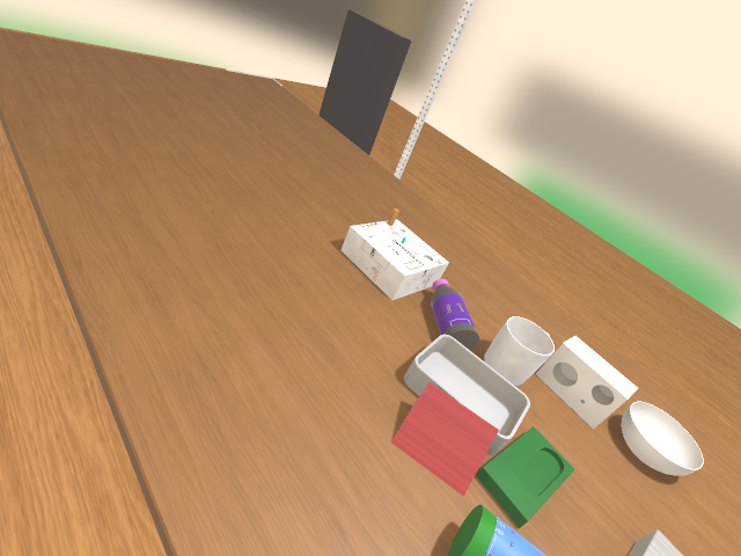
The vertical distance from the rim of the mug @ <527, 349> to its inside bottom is 69 millimeters.
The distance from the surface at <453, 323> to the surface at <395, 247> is 183 millimeters.
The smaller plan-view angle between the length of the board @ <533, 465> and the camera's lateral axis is 38 deg.
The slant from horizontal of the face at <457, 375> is 1 deg.
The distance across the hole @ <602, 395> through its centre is 31 millimeters.
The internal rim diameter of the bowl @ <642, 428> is 108 millimeters.
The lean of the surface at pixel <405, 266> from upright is 89 deg.
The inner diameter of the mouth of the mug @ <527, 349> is 76 millimeters.
